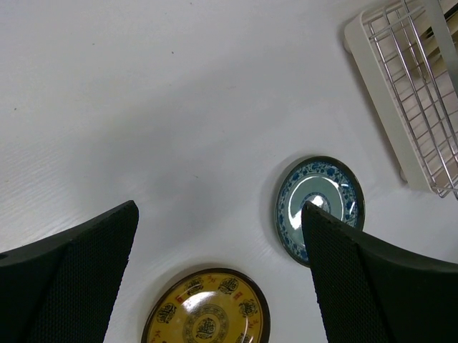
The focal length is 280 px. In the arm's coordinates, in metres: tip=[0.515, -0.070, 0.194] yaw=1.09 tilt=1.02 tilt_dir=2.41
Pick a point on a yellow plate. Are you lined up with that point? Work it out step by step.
Yellow plate: at (215, 305)
Where the gripper would land if lowered straight down: (165, 202)
Offset right in the image ≈ 0.062 m
Offset up in the image ≈ -0.120 m
Image right, in the arm's axes = (cos(yaw), sin(yaw)) = (cos(1.09), sin(1.09)) = (0.462, 0.887)
Image up, in the arm's axes = (-sin(yaw), cos(yaw)) = (-0.887, 0.462)
Move = offset right · image right + offset up · image up = 0.062 · (0.462, 0.887) + (-0.120) · (-0.887, 0.462) = (0.135, 0.000) m
Goal = tip + move = (0.515, -0.070) + (0.135, 0.000) = (0.650, -0.070) m
Length of the move = √(0.135² + 0.000²) = 0.135 m
Lined up (within 0.02 m)? 0.135 ≥ 0.02, so no
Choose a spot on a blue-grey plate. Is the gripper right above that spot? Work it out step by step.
Blue-grey plate: at (322, 181)
Where the gripper would land if lowered straight down: (165, 202)
Offset right in the image ≈ 0.214 m
Offset up in the image ≈ 0.028 m
Image right, in the arm's axes = (cos(yaw), sin(yaw)) = (cos(1.09), sin(1.09)) = (0.462, 0.887)
Image up, in the arm's axes = (-sin(yaw), cos(yaw)) = (-0.887, 0.462)
Move = offset right · image right + offset up · image up = 0.214 · (0.462, 0.887) + 0.028 · (-0.887, 0.462) = (0.074, 0.203) m
Goal = tip + move = (0.515, -0.070) + (0.074, 0.203) = (0.589, 0.133) m
Length of the move = √(0.074² + 0.203²) = 0.216 m
Lined up (within 0.02 m)? 0.216 ≥ 0.02, so no
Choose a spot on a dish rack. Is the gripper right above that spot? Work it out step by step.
Dish rack: at (391, 37)
Where the gripper would land if lowered straight down: (165, 202)
Offset right in the image ≈ 0.300 m
Offset up in the image ≈ 0.232 m
Image right, in the arm's axes = (cos(yaw), sin(yaw)) = (cos(1.09), sin(1.09)) = (0.462, 0.887)
Image up, in the arm's axes = (-sin(yaw), cos(yaw)) = (-0.887, 0.462)
Move = offset right · image right + offset up · image up = 0.300 · (0.462, 0.887) + 0.232 · (-0.887, 0.462) = (-0.067, 0.373) m
Goal = tip + move = (0.515, -0.070) + (-0.067, 0.373) = (0.448, 0.303) m
Length of the move = √((-0.067)² + 0.373²) = 0.379 m
Lined up (within 0.02 m)? 0.379 ≥ 0.02, so no
